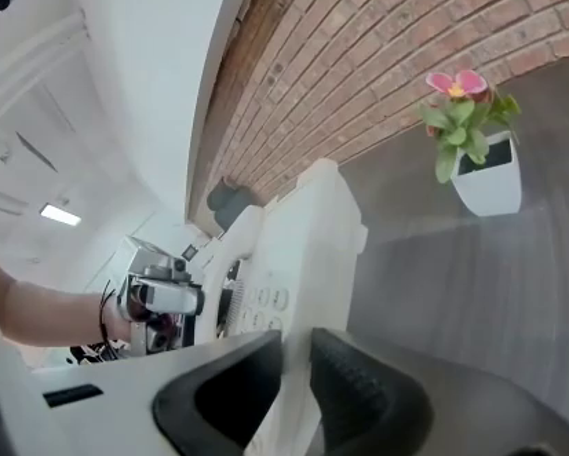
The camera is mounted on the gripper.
**What depth does the camera see the pink flower pot at (477, 159) at?
[A] 5.8 in
[B] 8.6 in**
A

**Tell me the distance from the camera to the spot at pixel (386, 228).
[A] 17.8 in
[B] 12.6 in**
B

**Nearer to camera: the spot at pixel (256, 145), or the spot at pixel (139, 117)?
[A] the spot at pixel (256, 145)
[B] the spot at pixel (139, 117)**
A

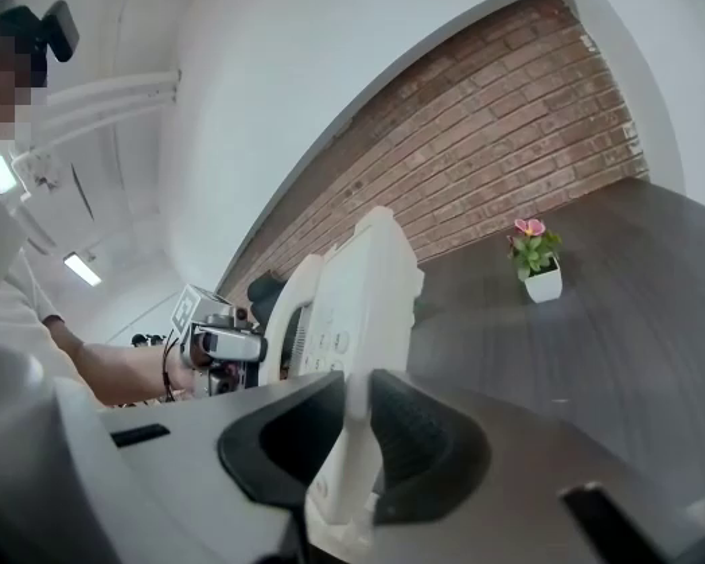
**What depth does the camera see the spot at pixel (261, 187) at?
[A] 62.2 in
[B] 40.3 in**
B

**Tell me the distance from the camera to the spot at pixel (176, 232).
[A] 505.5 in
[B] 48.9 in
[C] 232.0 in
[D] 106.5 in**
D

**Nearer to camera: the spot at pixel (499, 388), or the spot at pixel (491, 127)?
[A] the spot at pixel (491, 127)
[B] the spot at pixel (499, 388)**
B

